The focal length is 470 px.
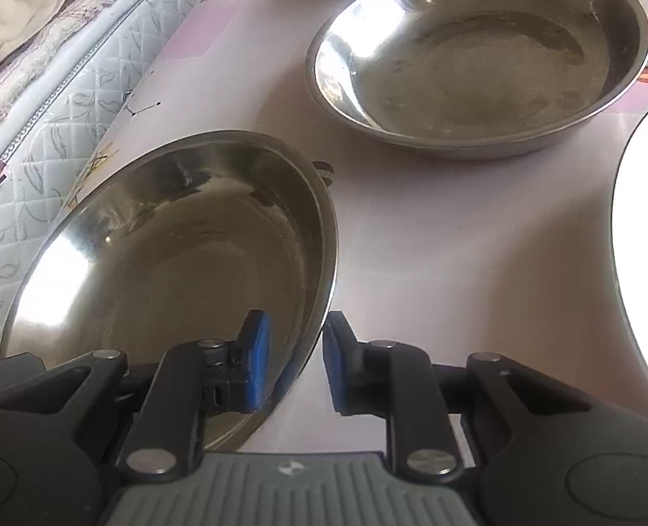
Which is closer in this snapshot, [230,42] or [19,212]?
[230,42]

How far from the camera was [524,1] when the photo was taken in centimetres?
25.1

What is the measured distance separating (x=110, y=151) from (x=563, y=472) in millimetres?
378

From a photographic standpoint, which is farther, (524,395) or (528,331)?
(528,331)

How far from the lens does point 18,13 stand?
0.719 meters

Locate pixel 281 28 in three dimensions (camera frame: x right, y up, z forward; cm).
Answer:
(-3.4, 19.7, 36.8)

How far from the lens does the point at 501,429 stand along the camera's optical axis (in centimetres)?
6.9

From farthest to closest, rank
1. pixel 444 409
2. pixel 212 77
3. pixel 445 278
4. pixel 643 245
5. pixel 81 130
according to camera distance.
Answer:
pixel 81 130 → pixel 212 77 → pixel 445 278 → pixel 643 245 → pixel 444 409

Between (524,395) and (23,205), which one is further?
(23,205)

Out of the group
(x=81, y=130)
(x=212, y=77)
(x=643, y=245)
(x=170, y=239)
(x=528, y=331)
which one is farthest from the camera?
(x=81, y=130)

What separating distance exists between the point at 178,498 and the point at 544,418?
54mm

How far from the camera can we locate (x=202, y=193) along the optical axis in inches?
8.80

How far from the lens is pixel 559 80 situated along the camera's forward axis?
221 mm

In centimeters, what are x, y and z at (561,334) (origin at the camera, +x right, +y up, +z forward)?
(8.9, -2.9, 16.1)

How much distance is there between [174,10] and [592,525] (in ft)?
3.110

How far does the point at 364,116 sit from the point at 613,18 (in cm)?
15.5

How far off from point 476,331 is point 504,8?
0.214 m

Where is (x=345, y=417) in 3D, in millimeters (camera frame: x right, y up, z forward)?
(9, -59, 176)

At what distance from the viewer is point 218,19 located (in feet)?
1.404

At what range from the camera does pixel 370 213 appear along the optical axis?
22.7 cm

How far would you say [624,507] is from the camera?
0.149 ft

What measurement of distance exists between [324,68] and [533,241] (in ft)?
0.502

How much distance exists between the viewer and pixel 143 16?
71.4 centimetres
